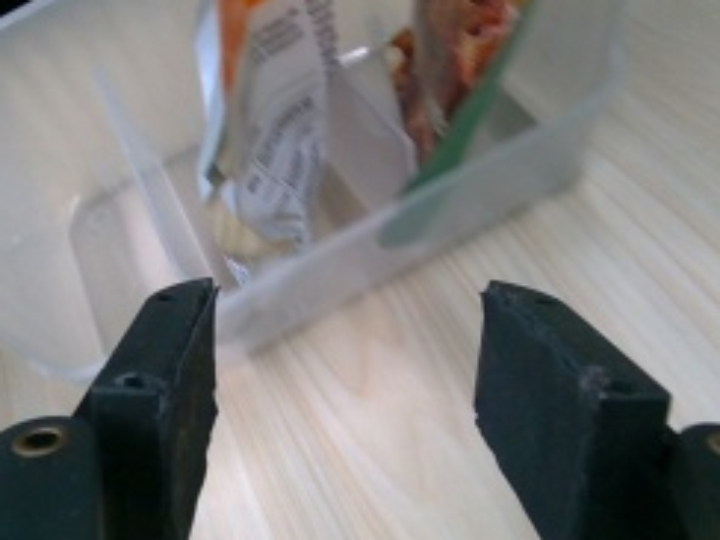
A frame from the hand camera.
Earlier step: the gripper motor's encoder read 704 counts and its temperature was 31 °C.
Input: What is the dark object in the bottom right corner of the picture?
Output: It is one of the gripper's black fingers.
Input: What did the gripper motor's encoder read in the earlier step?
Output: 704 counts
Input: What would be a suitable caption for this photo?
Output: A robot gripper is open in front of a clear plastic container holding packets on a pale wood-grain surface.
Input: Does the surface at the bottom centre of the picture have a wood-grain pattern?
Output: Yes, it has a pale wood-grain pattern.
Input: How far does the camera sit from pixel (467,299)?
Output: About 24.7 centimeters.
